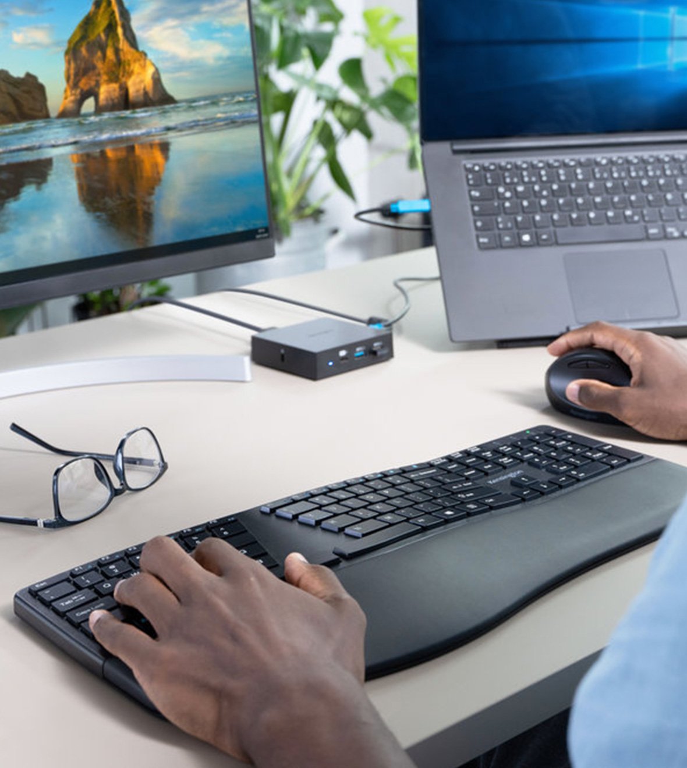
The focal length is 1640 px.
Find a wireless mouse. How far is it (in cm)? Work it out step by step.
Location: (585, 370)
Edge pixels: (546, 395), (624, 363)
Apparent span = √((624 - 546)² + (395 - 363)²) = 84 px
Real span ≈ 6.6 cm
Depth = focal length × real span / apparent span = 1640 × 6.6 / 84 = 128.9 cm
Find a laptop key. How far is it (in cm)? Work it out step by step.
Location: (600, 234)
Edge pixels: (555, 237), (645, 232)
Apparent span = √((645 - 555)² + (237 - 232)²) = 90 px
Real span ≈ 8.3 cm
Depth = focal length × real span / apparent span = 1640 × 8.3 / 90 = 151.2 cm
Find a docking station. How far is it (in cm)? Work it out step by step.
Location: (321, 348)
Edge pixels: (252, 349), (392, 345)
Apparent span = √((392 - 252)² + (349 - 345)²) = 140 px
Real span ≈ 12.2 cm
Depth = focal length × real span / apparent span = 1640 × 12.2 / 140 = 142.9 cm
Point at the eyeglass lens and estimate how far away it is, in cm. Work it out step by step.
Location: (82, 489)
Edge pixels: (77, 521), (88, 456)
Apparent span = √((88 - 77)² + (521 - 456)²) = 66 px
Real span ≈ 4.6 cm
Depth = focal length × real span / apparent span = 1640 × 4.6 / 66 = 114.3 cm
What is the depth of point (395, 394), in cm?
135.6
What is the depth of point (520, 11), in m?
1.518
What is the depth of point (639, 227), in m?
1.524
